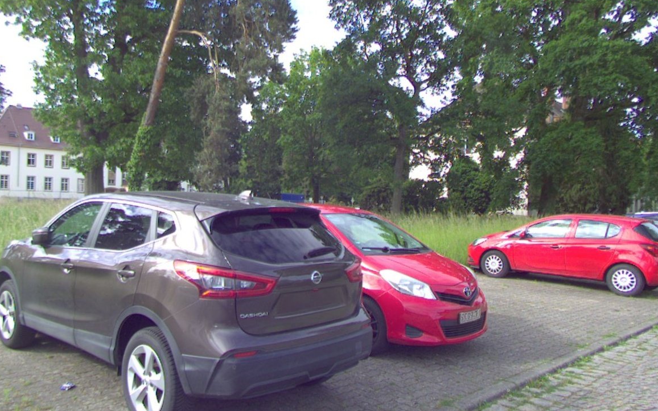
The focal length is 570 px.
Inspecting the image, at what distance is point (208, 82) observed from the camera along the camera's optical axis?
1061 inches

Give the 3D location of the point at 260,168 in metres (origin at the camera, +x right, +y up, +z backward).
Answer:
(-7.15, 3.71, -57.89)

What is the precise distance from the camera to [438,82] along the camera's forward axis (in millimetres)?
41057

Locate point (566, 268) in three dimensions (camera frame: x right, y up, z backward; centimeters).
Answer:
(476, -123, -1226)

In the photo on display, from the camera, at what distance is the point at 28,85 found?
1189 inches

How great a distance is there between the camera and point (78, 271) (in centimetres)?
436

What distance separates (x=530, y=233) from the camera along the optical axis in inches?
507

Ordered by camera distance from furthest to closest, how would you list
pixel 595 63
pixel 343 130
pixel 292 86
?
pixel 292 86
pixel 343 130
pixel 595 63

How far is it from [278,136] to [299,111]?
3401mm

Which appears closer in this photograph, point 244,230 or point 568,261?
point 244,230

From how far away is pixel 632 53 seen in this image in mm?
39127

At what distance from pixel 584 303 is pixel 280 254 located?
25.3ft

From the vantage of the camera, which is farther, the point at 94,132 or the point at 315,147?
the point at 315,147

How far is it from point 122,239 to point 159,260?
2.81ft

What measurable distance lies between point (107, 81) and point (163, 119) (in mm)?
3568

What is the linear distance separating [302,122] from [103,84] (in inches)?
1088

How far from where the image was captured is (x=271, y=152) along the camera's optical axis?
57.7m

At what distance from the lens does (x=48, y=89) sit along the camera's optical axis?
30060mm

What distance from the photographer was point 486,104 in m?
33.5

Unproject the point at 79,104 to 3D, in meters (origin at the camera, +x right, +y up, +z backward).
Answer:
(-13.91, 5.45, -29.98)

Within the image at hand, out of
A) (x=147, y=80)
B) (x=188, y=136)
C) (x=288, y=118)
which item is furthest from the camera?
(x=288, y=118)

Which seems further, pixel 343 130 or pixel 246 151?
pixel 246 151

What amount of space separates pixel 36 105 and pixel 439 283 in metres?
30.6
